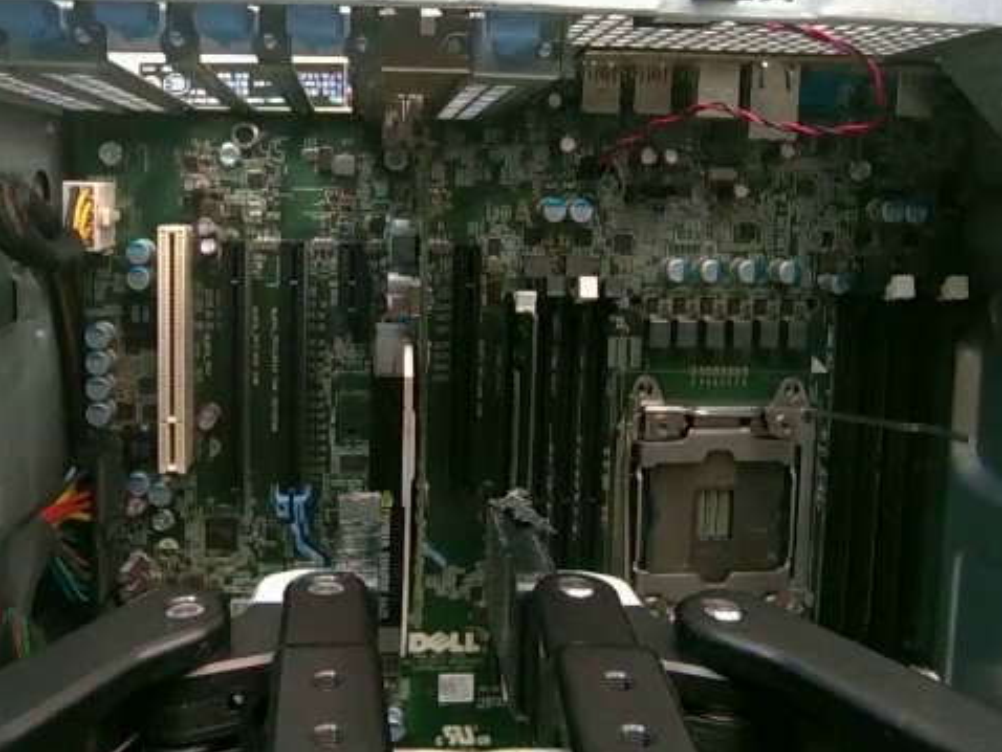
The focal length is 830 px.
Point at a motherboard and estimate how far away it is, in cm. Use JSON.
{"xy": [395, 361], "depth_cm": 22.5}
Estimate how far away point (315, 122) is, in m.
0.29
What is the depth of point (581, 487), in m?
0.30
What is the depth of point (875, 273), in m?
0.30
